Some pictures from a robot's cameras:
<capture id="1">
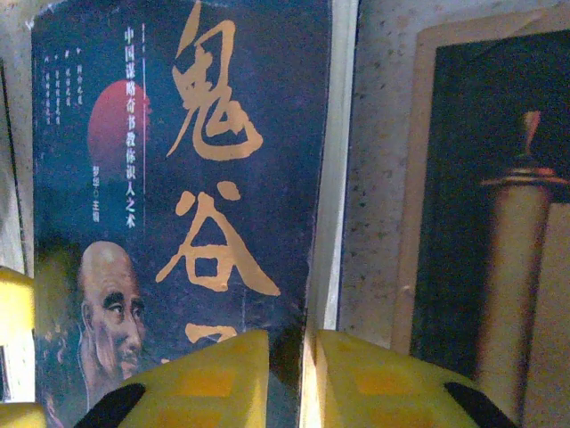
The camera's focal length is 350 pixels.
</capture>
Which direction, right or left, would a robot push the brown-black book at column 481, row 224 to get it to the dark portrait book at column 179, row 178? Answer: Left
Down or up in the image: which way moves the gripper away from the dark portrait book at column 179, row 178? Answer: Down
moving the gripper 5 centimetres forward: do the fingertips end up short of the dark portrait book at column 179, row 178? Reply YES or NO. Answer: NO
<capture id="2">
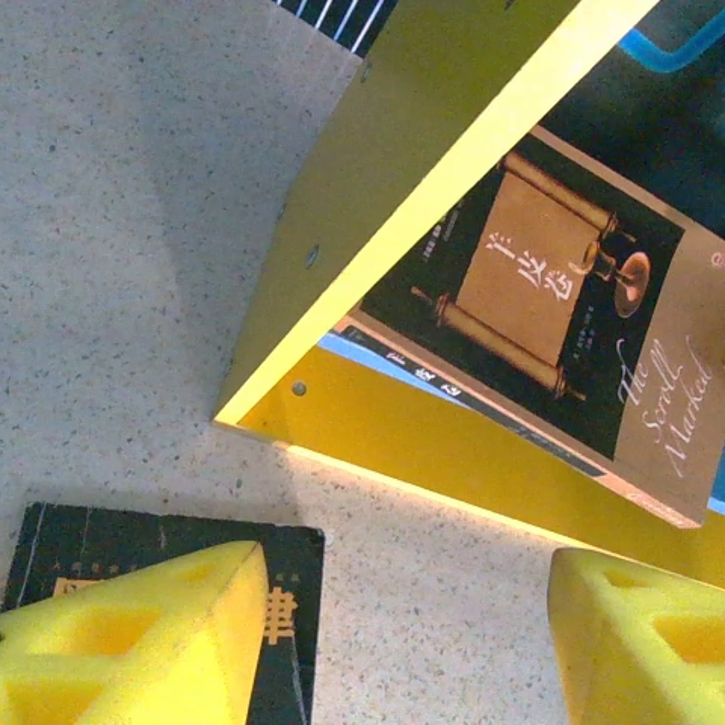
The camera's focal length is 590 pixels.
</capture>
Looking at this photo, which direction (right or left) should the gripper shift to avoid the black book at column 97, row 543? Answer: Right
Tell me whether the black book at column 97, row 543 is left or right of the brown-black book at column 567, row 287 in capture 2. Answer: Left
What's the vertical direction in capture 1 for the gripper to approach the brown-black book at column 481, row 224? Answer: Up
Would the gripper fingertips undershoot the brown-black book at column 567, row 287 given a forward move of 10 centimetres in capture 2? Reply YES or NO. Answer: YES
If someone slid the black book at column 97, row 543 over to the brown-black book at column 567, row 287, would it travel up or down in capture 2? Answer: Up
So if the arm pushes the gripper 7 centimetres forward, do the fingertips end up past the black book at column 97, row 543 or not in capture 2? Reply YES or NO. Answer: NO
